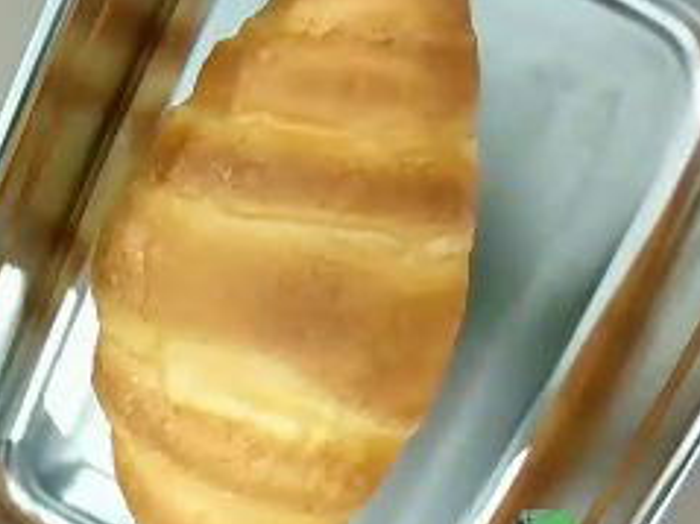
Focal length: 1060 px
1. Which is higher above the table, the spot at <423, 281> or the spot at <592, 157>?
The spot at <423, 281>
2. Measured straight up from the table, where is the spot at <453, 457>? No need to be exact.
0 millimeters
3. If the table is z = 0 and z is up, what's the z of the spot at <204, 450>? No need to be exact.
44 millimeters
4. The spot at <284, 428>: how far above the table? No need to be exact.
46 millimeters
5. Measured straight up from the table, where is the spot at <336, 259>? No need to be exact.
44 millimeters
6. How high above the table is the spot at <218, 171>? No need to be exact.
40 millimeters
